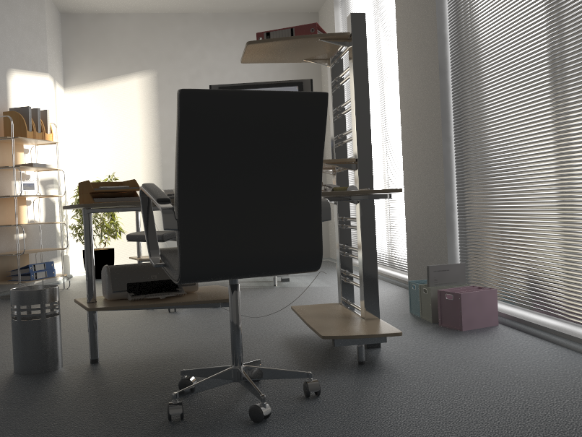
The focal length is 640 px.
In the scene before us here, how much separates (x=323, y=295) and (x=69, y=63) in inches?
172

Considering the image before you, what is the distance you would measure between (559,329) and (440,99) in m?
1.76

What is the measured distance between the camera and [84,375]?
2729 mm

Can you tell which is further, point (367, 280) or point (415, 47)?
point (415, 47)

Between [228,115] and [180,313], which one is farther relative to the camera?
[180,313]

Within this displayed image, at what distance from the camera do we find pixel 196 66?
7.46 metres

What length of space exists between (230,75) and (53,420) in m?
5.87

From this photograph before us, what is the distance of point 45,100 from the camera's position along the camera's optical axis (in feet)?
20.9

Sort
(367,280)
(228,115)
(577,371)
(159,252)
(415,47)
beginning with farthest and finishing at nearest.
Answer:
(415,47)
(367,280)
(577,371)
(159,252)
(228,115)

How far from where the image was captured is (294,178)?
6.86 ft

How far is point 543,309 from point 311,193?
5.52 feet

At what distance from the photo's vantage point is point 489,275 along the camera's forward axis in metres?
3.75

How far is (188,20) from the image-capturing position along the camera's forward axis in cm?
744

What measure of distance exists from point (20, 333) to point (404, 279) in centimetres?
310

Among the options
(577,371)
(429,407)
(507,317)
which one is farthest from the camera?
(507,317)

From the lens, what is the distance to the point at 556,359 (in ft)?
8.73

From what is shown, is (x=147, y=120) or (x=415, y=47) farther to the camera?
(x=147, y=120)

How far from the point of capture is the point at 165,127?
24.3ft

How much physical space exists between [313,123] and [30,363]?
1.70 m

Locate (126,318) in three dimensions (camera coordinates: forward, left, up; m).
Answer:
(4.17, 1.07, -0.65)

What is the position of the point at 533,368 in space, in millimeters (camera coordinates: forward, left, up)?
(2534, -951, -588)

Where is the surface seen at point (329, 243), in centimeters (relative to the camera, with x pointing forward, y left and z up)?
(773, -46, -30)

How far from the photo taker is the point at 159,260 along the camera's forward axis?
2222 mm
